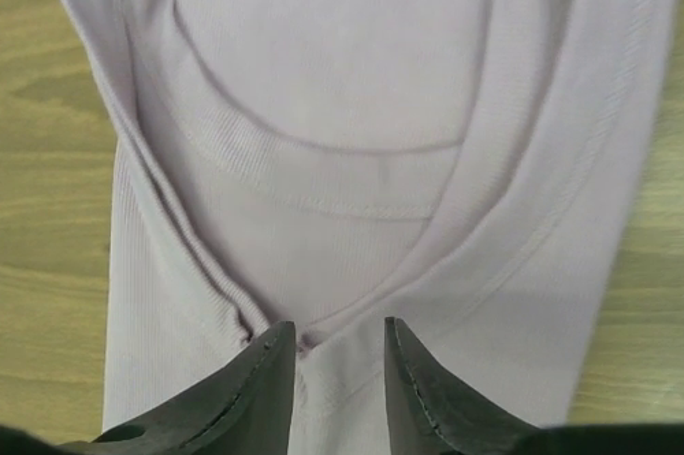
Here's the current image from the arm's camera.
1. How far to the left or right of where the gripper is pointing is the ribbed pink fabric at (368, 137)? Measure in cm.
Right by 1.0 cm.
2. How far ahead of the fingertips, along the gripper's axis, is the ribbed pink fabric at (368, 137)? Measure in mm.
86 mm.
